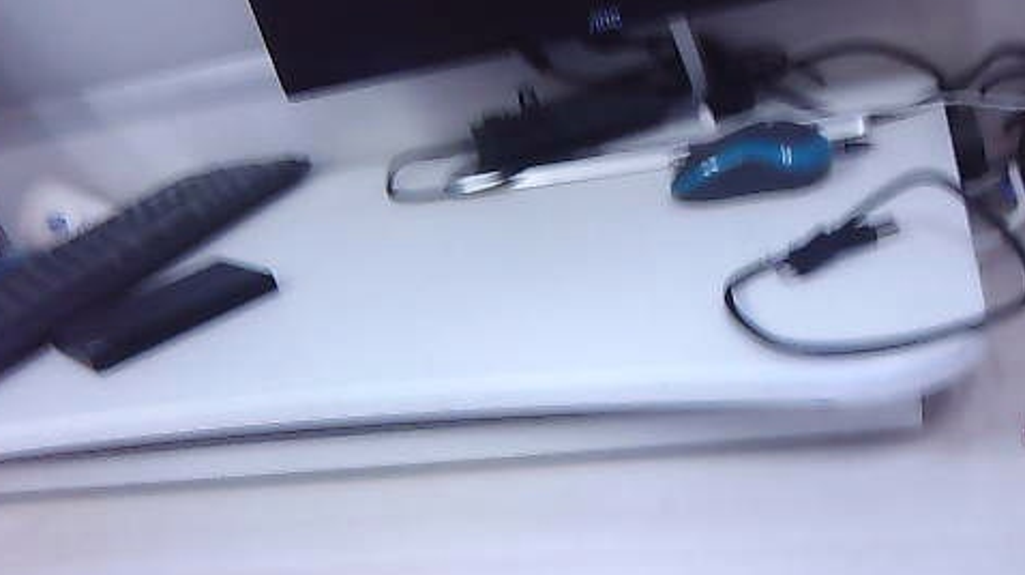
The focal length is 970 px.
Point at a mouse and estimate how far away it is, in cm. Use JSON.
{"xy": [749, 161], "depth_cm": 55.3}
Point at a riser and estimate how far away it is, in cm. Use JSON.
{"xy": [580, 322], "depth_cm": 47.1}
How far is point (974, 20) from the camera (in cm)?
72.1
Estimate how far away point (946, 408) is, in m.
0.443
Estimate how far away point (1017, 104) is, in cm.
64.4
